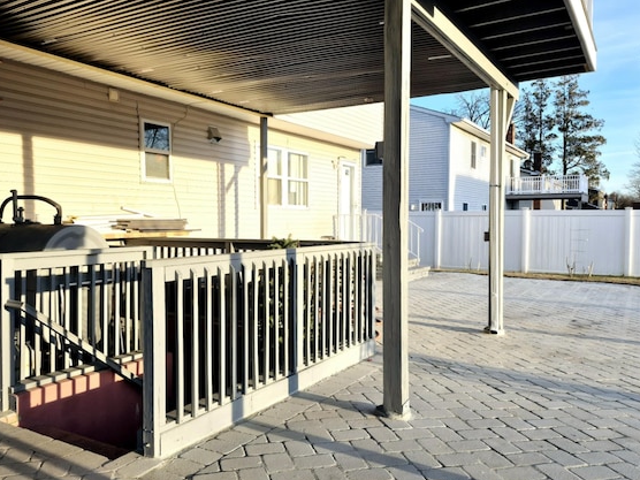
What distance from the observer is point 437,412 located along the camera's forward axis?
3.79 m

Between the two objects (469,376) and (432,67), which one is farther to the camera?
(432,67)

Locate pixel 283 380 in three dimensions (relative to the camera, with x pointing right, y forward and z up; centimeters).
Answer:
(-28, 403, -109)

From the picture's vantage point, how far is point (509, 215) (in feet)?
51.4

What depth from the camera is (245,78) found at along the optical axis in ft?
22.4

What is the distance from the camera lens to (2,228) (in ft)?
15.6

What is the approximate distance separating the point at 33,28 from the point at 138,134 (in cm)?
281

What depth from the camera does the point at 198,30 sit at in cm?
500

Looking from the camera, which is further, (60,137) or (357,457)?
(60,137)

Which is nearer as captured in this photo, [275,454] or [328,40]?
[275,454]

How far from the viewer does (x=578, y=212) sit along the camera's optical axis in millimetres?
14853

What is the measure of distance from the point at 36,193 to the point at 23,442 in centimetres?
420

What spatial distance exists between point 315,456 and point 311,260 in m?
1.84

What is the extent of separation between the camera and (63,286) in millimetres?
3902

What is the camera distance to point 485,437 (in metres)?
3.33

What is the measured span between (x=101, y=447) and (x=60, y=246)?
72.3 inches

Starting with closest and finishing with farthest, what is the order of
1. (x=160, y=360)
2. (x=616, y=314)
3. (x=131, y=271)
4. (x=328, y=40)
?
(x=160, y=360)
(x=131, y=271)
(x=328, y=40)
(x=616, y=314)

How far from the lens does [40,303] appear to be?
146 inches

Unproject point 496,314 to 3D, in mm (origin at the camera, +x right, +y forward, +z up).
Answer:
(2207, 6544, -936)

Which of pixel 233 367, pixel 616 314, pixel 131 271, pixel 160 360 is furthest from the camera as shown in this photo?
pixel 616 314

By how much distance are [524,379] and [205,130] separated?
6.61 metres

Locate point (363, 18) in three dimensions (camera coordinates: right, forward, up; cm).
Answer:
(39, 476, 200)

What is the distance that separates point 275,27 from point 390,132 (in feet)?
6.50
